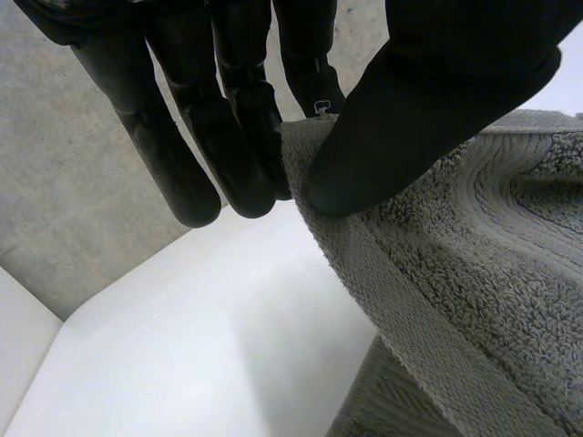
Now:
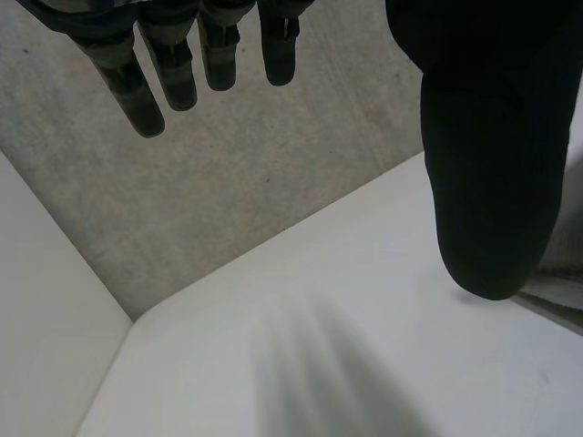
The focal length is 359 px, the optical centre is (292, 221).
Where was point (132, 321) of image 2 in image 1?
[62, 321]
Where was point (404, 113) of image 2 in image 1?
[346, 71]
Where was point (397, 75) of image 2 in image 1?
[336, 29]
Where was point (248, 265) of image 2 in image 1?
[188, 246]
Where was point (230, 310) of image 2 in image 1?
[168, 299]
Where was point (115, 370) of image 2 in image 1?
[39, 381]
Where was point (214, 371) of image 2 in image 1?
[149, 373]
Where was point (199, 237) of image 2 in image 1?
[131, 220]
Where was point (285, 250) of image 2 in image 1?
[227, 227]
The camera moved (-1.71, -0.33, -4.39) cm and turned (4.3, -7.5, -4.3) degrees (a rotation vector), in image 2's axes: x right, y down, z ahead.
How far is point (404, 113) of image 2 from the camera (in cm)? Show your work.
Match in image 1: (346, 71)
Lens distortion: small
Corrected for the turn = (346, 71) rotated by (-4.3, 7.5, 4.3) degrees = (403, 104)
Disparity in y = 104 - 113 = -9 px, too small to triangulate
Estimated depth: about 68.6 cm
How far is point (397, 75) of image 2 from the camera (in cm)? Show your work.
Match in image 1: (336, 29)
Lens distortion: small
Corrected for the turn = (336, 29) rotated by (-4.3, 7.5, 4.3) degrees = (396, 63)
Disparity in y = 63 - 75 = -12 px
Pixels from centre = 63 - 221 = -158 px
Depth = (focal length * move down - pixels from centre * move ahead) / disparity = (359 * (-0.33) - (-158) * (-4.39)) / (-12) = (-118.47 - 693.62) / (-12) = -812.09 / (-12) = 67.7 cm
